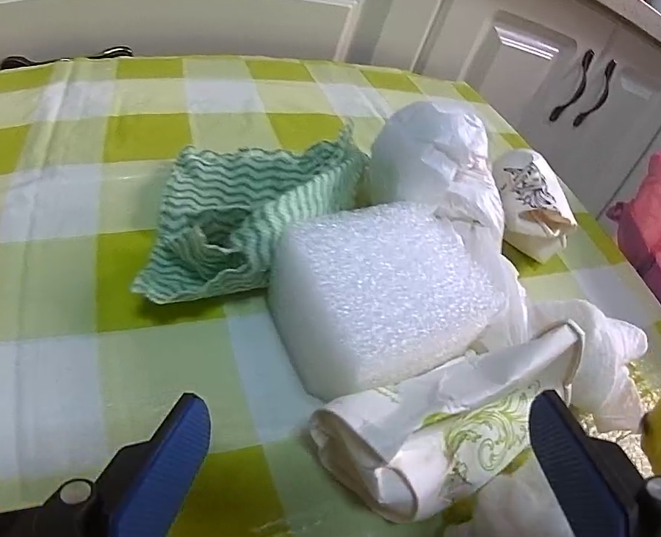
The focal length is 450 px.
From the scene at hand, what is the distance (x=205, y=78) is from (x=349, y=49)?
174 mm

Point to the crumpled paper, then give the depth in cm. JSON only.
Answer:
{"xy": [447, 435], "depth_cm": 13.6}

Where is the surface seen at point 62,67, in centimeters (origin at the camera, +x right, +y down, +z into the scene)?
(-22.5, -16.6, 30.2)

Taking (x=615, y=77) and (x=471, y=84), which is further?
(x=615, y=77)

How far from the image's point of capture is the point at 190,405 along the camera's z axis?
0.107 metres

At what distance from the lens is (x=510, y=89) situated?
0.535 meters

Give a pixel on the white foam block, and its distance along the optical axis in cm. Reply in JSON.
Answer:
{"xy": [385, 296], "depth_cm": 15.2}

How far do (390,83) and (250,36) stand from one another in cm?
14.2

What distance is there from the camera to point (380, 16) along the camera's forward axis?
41.0 cm

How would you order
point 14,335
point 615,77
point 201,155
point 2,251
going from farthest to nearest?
point 615,77
point 201,155
point 2,251
point 14,335

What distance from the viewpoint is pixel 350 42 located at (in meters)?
0.426

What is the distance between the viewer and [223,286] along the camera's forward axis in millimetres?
176

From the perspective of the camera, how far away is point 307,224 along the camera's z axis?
0.166 metres

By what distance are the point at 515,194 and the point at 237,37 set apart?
29.5 cm

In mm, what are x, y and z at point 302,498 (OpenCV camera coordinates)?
(-11, 81, 145)

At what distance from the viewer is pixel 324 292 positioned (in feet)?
0.487

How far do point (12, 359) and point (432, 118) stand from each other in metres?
0.217

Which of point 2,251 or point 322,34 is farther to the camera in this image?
point 322,34

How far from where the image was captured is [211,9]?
0.350 meters
